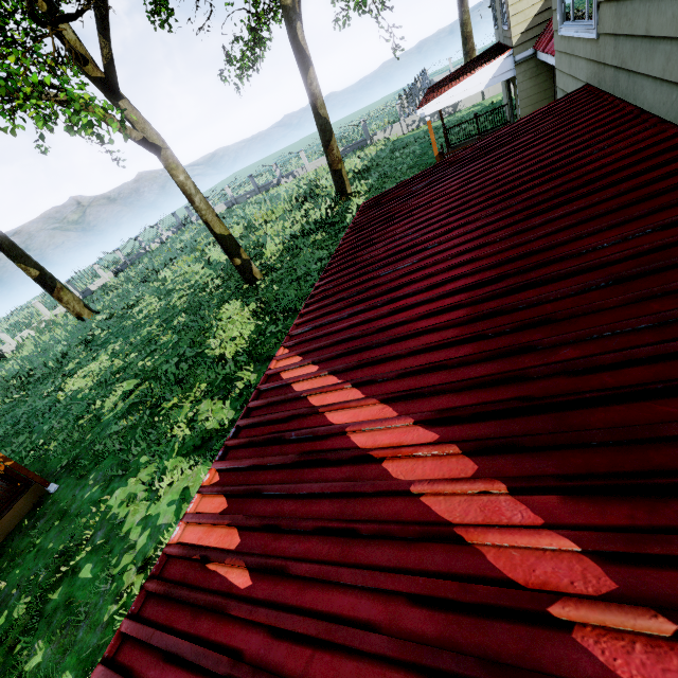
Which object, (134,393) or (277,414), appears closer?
(277,414)

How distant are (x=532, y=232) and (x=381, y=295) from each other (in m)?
1.19

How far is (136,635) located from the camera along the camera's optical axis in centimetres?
163

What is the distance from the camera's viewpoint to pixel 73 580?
251 inches

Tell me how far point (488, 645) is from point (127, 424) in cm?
1128

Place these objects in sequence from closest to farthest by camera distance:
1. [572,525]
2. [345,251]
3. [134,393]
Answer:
[572,525], [345,251], [134,393]

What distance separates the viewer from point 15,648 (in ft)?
18.9

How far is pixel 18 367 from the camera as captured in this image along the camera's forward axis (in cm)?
2056

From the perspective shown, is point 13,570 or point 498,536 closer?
point 498,536

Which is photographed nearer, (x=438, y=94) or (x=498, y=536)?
(x=498, y=536)

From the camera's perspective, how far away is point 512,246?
2389mm

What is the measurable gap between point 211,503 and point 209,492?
8 centimetres

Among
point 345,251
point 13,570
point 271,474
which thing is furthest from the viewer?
point 13,570

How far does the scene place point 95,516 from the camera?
291 inches

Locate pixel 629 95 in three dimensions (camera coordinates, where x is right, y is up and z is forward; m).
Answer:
(2.60, 2.17, 3.03)

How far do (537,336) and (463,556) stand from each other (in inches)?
42.8

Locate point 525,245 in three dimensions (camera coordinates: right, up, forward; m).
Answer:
(1.29, 0.64, 2.33)

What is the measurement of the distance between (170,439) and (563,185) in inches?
364

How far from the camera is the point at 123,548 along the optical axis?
6.47 m

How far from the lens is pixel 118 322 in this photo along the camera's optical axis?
64.9 ft

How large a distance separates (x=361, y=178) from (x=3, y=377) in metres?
26.0

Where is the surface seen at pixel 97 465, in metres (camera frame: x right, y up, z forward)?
(-6.45, -3.39, 9.07)

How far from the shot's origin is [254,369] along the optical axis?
9.49 meters
